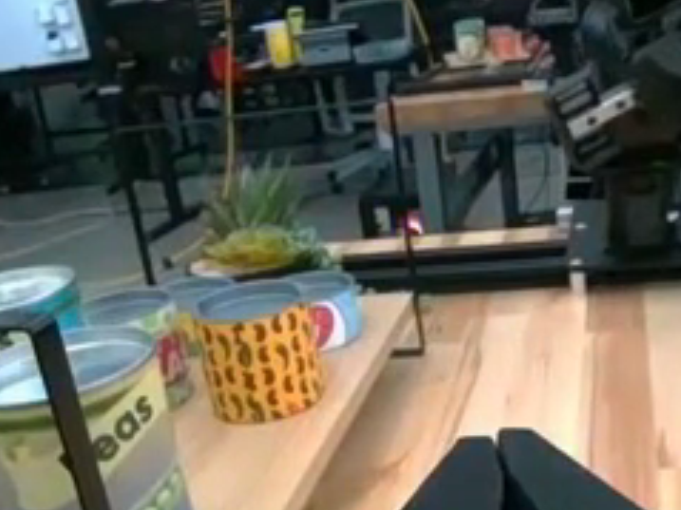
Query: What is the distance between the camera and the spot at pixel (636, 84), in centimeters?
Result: 55
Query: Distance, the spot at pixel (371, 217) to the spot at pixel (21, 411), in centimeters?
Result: 250
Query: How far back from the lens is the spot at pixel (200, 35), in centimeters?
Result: 381
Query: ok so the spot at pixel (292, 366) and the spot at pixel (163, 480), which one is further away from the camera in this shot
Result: spot at pixel (292, 366)
